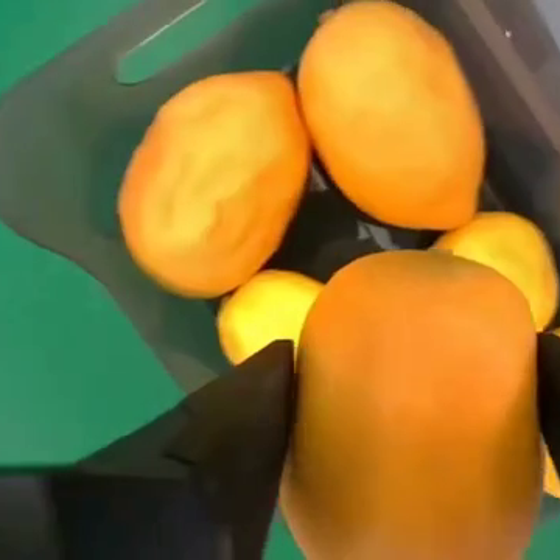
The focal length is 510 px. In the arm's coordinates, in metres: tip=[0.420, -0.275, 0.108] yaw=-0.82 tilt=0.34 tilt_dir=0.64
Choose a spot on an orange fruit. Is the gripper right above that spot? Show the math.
Orange fruit: at (414, 399)
Going straight down, the gripper lands at: (401, 363)
Gap right in the picture ≈ -0.001 m
Gap up in the picture ≈ 0.000 m
Picture right, in the arm's axes = (cos(yaw), sin(yaw)) = (cos(-0.82), sin(-0.82)) = (0.682, -0.731)
Picture up, in the arm's axes = (-sin(yaw), cos(yaw)) = (0.731, 0.682)
Move = gap right × picture right + gap up × picture up = -0.001 × (0.682, -0.731) + 0.000 × (0.731, 0.682) = (-0.001, 0.001) m
Target = tip + move = (0.420, -0.275) + (-0.001, 0.001) = (0.419, -0.274) m
Distance to move = √((-0.001)² + 0.001²) = 0.001 m
Lined up (within 0.02 m)? 0.001 < 0.02, so yes
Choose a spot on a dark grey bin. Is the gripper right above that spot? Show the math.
Dark grey bin: at (61, 142)
Going straight down, the gripper lands at: (401, 363)
Gap right in the picture ≈ -0.128 m
Gap up in the picture ≈ 0.071 m
Picture right, in the arm's axes = (cos(yaw), sin(yaw)) = (cos(-0.82), sin(-0.82)) = (0.682, -0.731)
Picture up, in the arm's axes = (-sin(yaw), cos(yaw)) = (0.731, 0.682)
Move = gap right × picture right + gap up × picture up = -0.128 × (0.682, -0.731) + 0.071 × (0.731, 0.682) = (-0.035, 0.142) m
Target = tip + move = (0.420, -0.275) + (-0.035, 0.142) = (0.385, -0.133) m
Distance to move = √((-0.035)² + 0.142²) = 0.146 m
Lined up (within 0.02 m)? 0.146 ≥ 0.02, so no
